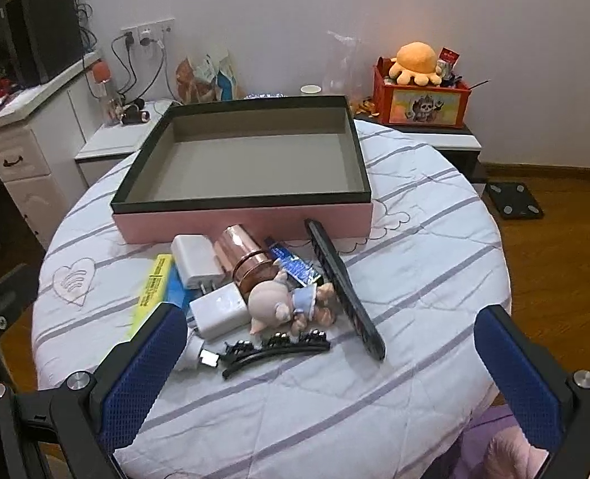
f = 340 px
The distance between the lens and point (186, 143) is 514 mm.
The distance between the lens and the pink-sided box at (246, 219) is 348 mm.
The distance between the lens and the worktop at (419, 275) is 322 mm.
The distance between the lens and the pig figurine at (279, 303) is 280 mm.
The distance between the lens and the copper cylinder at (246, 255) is 306 mm.
